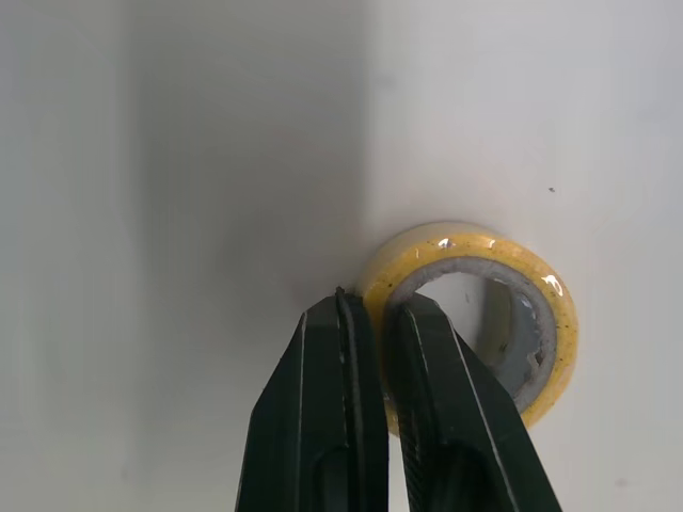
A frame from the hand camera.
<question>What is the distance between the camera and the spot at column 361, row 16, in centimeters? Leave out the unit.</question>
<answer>8.6</answer>
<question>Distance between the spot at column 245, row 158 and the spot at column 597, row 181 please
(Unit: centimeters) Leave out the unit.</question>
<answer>8.2</answer>
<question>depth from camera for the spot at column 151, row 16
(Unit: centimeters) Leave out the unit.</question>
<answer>8.4</answer>
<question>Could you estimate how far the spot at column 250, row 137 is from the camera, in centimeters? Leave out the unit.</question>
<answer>9.1</answer>
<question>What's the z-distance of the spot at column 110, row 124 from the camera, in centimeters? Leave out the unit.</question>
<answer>8.9</answer>
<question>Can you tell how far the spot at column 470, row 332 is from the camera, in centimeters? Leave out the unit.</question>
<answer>10.2</answer>
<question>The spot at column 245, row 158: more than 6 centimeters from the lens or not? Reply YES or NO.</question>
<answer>YES.</answer>
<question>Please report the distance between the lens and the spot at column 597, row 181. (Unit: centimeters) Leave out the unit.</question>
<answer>9.8</answer>
